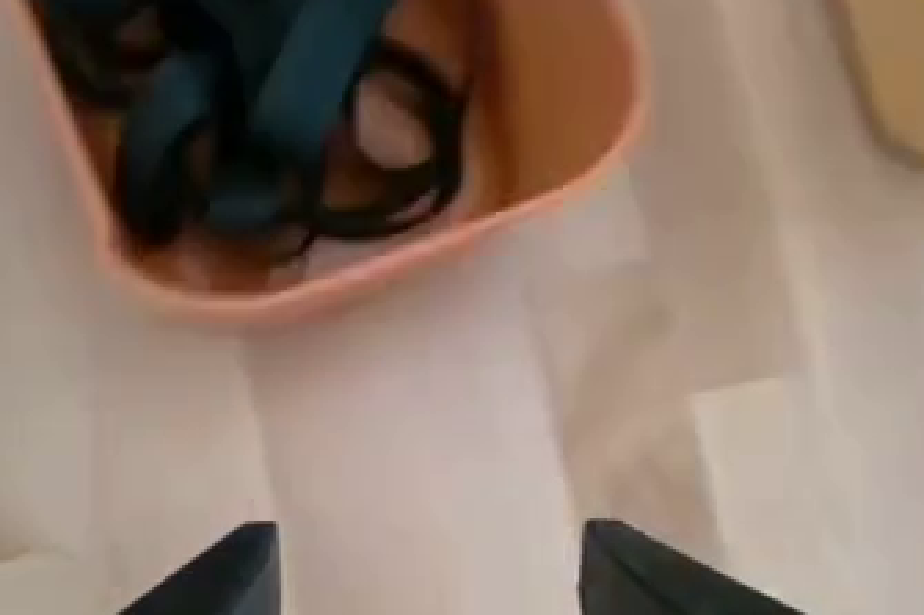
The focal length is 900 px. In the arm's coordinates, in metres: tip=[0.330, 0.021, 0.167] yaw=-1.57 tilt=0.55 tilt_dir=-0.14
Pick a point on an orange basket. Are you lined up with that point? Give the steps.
Orange basket: at (315, 92)
Where the gripper would land: (326, 583)
Error right in the image ≈ -0.008 m
Error up in the image ≈ 0.125 m
Image right, in the arm's axes = (cos(yaw), sin(yaw)) = (cos(-1.57), sin(-1.57)) = (0.001, -1.000)
Image up, in the arm's axes = (-sin(yaw), cos(yaw)) = (1.000, 0.001)
Move = error right × image right + error up × image up = -0.008 × (0.001, -1.000) + 0.125 × (1.000, 0.001) = (0.125, 0.008) m
Target = tip + move = (0.330, 0.021) + (0.125, 0.008) = (0.455, 0.029) m
Distance to move = √(0.125² + 0.008²) = 0.125 m
Lined up (within 0.02 m)? 0.125 ≥ 0.02, so no
